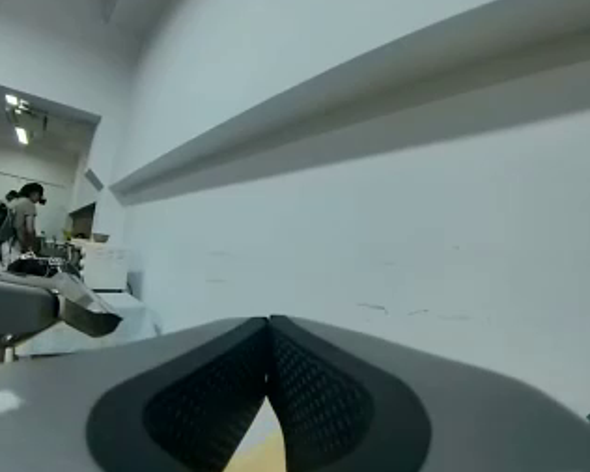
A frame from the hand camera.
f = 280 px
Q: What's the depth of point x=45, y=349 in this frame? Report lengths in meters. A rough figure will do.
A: It's roughly 0.89 meters from the lens.
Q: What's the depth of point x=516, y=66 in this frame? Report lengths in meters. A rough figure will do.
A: It's roughly 0.41 meters from the lens.
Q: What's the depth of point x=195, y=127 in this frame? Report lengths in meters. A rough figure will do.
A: It's roughly 0.94 meters from the lens.
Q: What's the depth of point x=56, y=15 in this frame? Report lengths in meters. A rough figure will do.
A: It's roughly 1.51 meters from the lens.
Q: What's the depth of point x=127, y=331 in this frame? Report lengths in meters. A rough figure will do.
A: It's roughly 1.17 meters from the lens.
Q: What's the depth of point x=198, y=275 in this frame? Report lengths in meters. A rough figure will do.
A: It's roughly 1.13 meters from the lens.
